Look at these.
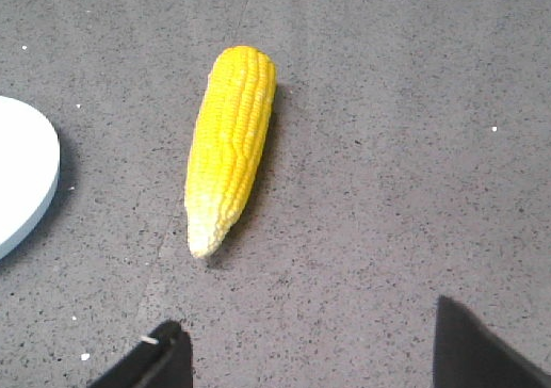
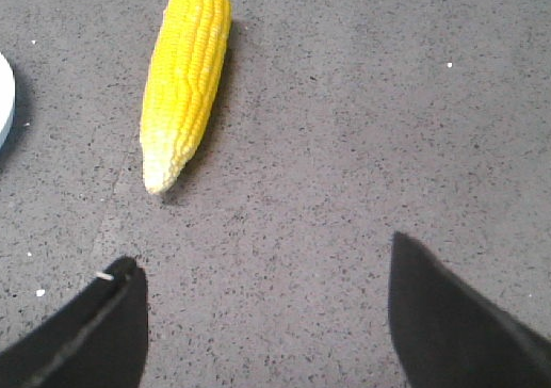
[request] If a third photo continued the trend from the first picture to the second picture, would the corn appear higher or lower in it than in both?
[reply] Higher
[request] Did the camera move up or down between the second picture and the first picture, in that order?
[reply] Up
